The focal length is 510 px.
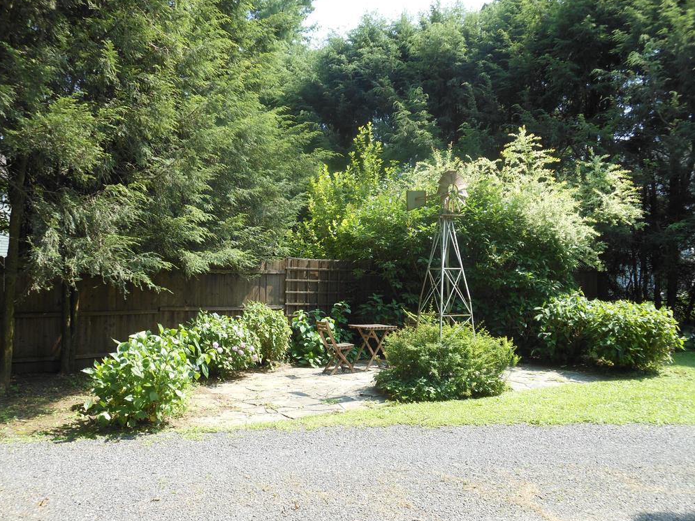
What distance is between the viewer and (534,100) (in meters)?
14.5

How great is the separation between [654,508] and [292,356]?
610 centimetres

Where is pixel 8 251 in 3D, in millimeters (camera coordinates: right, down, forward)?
(-3839, -99, 5822)

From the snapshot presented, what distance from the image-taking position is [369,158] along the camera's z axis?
12.4 meters

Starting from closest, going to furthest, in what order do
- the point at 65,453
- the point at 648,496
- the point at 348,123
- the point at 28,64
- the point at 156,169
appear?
the point at 648,496
the point at 65,453
the point at 28,64
the point at 156,169
the point at 348,123

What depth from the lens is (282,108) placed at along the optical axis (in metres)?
10.4

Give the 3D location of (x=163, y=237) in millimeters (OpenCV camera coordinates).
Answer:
(-2339, -289, 6525)

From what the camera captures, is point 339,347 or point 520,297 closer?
point 339,347

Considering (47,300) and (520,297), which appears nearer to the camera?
(47,300)

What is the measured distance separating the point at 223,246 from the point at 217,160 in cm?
134

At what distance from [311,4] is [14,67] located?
44.1ft

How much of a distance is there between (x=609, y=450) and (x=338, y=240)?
6.80 m

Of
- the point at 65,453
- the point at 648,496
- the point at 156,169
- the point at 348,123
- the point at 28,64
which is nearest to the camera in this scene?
the point at 648,496

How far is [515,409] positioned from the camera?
207 inches

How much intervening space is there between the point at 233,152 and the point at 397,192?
3703mm

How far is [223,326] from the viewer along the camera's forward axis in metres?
7.07

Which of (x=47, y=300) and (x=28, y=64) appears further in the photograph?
(x=47, y=300)

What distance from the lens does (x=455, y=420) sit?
15.9 feet

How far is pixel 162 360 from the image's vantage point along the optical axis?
472 centimetres

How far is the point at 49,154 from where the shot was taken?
5141mm

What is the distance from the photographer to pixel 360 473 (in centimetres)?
351

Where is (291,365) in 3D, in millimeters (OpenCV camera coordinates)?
(-906, 1704, 8301)

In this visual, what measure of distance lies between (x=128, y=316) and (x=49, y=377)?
1.26 metres
